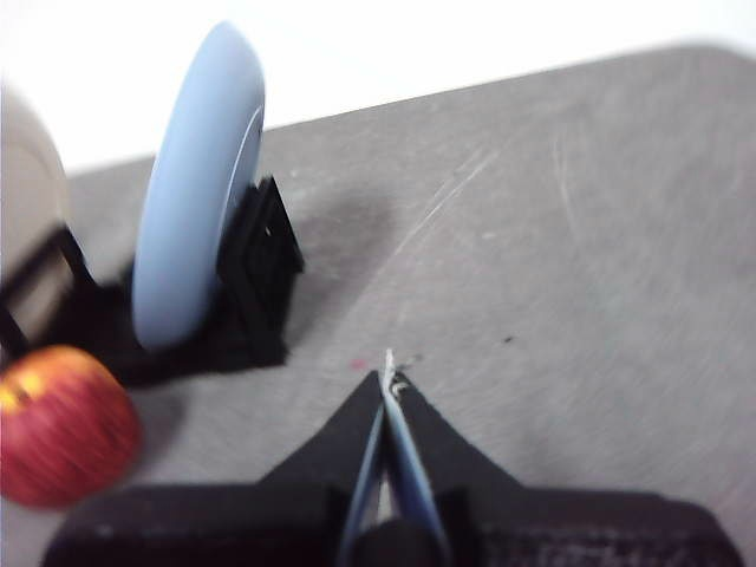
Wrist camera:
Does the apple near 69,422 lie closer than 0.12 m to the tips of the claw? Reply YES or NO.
NO
